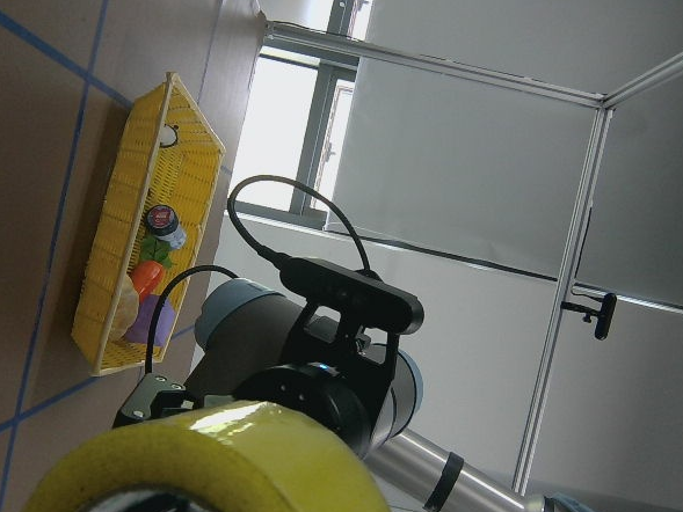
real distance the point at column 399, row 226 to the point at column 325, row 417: 96.0 inches
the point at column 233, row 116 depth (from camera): 50.4 inches
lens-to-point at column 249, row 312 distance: 16.1 inches
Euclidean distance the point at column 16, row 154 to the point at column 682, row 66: 47.2 inches
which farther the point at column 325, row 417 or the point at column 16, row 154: the point at column 16, row 154
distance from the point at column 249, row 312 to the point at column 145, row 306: 18.9 inches
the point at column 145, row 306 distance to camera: 32.6 inches
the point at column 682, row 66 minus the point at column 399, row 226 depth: -62.9 inches
